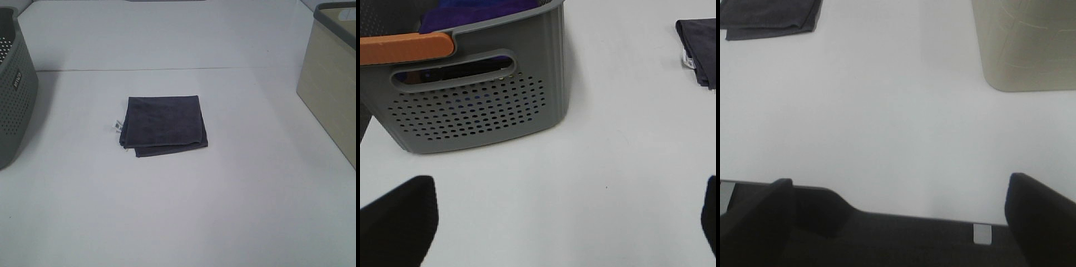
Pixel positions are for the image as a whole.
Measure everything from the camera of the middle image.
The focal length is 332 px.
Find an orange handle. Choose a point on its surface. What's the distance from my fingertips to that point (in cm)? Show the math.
Where the fingertips would meet: pixel (571, 198), depth: about 12.1 cm
Orange handle: pixel (404, 48), depth: about 26.9 cm
Ahead = object depth - fingertip depth = 26.9 - 12.1 = 14.8 cm
Right of the fingertips: about -13.4 cm
Down from the fingertips: about -8.1 cm
Total distance = sqrt(ahead^2 + right^2 + down^2) = sqrt(14.8^2 + (-13.4)^2 + (-8.1)^2) = 21.5 cm
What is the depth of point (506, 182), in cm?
38.3
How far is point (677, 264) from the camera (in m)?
0.318
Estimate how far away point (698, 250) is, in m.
0.326
